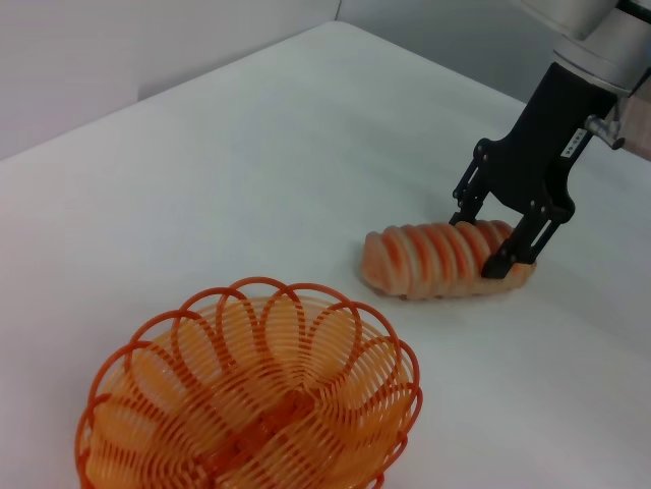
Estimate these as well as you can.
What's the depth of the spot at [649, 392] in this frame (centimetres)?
Approximately 42.3 centimetres
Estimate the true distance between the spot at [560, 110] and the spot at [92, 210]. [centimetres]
Approximately 30.0 centimetres
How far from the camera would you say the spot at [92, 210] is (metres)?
Approximately 0.416 metres
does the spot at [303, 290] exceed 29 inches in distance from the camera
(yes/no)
No
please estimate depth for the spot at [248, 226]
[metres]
Approximately 0.445 metres
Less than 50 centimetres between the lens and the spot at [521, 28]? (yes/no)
No
